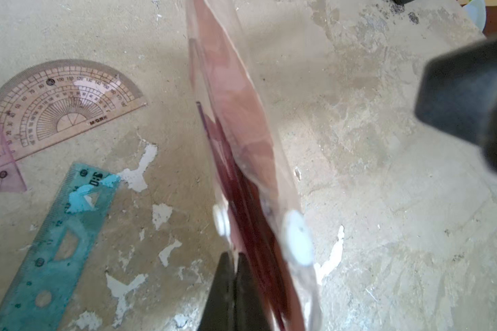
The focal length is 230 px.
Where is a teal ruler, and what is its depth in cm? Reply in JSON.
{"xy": [25, 322], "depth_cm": 12.0}
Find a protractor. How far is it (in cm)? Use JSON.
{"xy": [64, 97], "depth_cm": 16.0}
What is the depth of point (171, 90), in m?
0.184
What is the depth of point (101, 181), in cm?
15.0
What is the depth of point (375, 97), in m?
0.249
